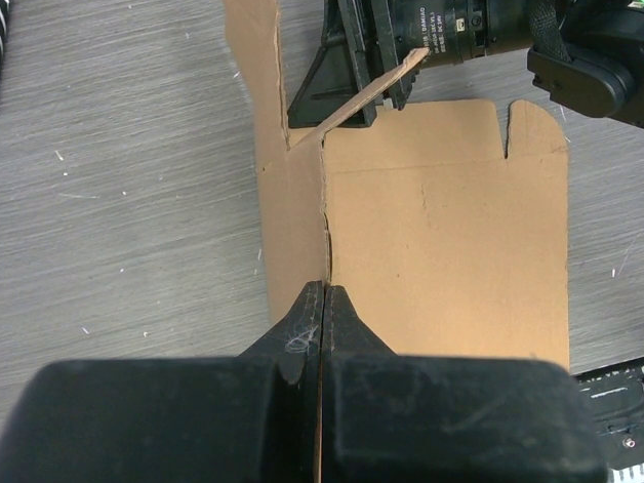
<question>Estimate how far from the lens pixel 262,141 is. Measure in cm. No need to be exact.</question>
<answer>37</answer>
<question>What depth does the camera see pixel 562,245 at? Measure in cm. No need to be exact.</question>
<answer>40</answer>
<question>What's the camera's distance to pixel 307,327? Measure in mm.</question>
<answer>99</answer>
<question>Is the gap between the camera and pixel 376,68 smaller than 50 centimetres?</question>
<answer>Yes.</answer>
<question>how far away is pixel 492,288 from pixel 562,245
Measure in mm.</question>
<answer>84</answer>
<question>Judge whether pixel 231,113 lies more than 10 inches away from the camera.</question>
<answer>Yes.</answer>
